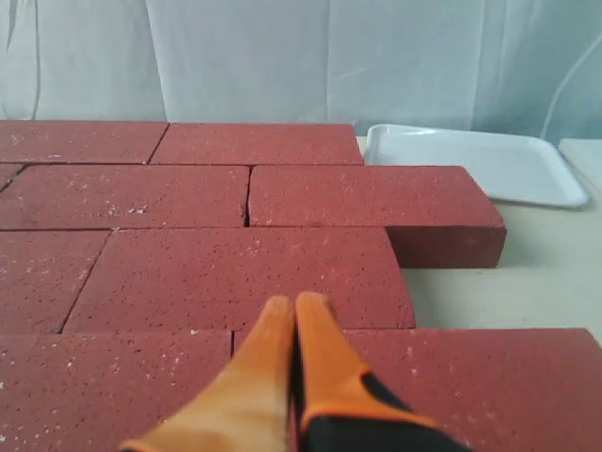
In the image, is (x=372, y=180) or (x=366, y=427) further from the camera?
(x=372, y=180)

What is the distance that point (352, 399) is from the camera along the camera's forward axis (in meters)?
0.073

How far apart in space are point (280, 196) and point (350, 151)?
130 millimetres

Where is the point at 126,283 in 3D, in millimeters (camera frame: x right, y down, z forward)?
(-127, 57, 343)

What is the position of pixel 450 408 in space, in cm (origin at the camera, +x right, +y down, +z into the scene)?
(8.5, 11.4, 26.4)

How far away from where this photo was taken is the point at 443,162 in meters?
0.633

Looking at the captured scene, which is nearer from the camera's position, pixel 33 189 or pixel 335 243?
pixel 335 243

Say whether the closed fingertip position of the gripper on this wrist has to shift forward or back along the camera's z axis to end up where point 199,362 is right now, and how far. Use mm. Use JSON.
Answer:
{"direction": "forward", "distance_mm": 163}

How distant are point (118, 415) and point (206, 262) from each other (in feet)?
0.439

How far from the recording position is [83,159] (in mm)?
509

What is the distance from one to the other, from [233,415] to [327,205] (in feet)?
1.235

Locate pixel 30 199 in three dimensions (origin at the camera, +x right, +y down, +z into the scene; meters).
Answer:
(-0.253, -0.007, 0.440)

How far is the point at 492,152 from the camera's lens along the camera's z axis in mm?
661

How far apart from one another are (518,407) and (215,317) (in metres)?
0.192

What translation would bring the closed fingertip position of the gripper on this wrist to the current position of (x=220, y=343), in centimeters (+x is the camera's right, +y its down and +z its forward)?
(-5.0, 5.5, 17.6)

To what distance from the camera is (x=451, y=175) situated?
495 mm

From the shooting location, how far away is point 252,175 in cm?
48.7

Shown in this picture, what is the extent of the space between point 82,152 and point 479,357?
1.483 ft

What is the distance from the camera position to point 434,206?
0.442 meters

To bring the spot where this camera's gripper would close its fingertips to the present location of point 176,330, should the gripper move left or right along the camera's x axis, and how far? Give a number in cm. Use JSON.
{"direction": "left", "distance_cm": 8.0}

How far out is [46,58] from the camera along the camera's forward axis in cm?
67.1

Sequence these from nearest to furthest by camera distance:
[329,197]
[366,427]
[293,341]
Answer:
[366,427] < [293,341] < [329,197]

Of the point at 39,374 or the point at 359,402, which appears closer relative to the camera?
the point at 359,402

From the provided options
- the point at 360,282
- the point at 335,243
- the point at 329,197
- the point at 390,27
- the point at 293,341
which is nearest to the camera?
the point at 293,341

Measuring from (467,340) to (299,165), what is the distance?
0.875ft

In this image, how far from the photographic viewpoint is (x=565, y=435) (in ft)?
0.825

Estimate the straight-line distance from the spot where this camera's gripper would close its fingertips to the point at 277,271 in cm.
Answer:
23.9
